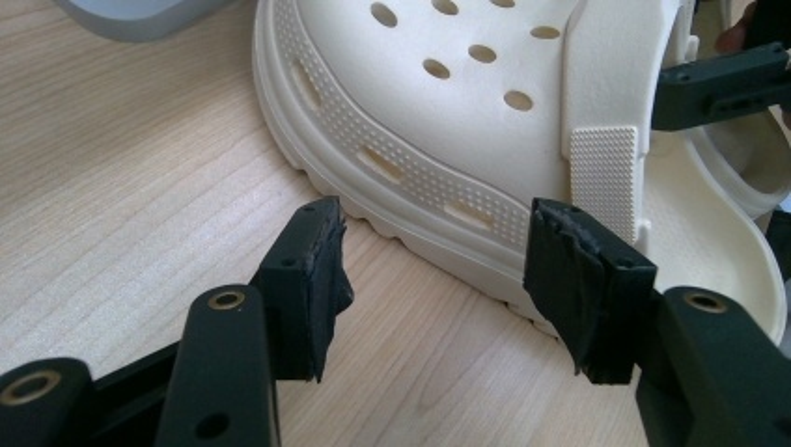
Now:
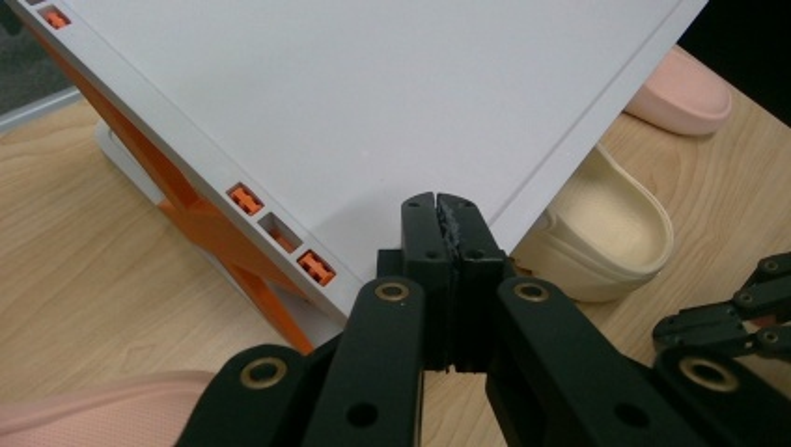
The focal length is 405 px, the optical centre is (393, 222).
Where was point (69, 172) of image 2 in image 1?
out of view
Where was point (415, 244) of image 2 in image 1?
on the gripper
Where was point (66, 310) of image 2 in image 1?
out of view
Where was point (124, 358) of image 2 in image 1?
out of view
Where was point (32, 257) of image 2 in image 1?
out of view
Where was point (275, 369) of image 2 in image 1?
on the gripper
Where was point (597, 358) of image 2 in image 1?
on the gripper
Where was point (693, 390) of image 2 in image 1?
on the gripper
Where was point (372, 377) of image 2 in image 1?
on the gripper
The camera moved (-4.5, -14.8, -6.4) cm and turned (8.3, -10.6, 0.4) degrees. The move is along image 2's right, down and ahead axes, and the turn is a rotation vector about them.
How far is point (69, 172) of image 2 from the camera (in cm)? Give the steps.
In image 1: out of view, so can't triangulate
Estimated depth: about 27.8 cm
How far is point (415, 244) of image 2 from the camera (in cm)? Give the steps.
In image 1: it moves with the camera, so can't triangulate
Estimated depth: about 8.3 cm
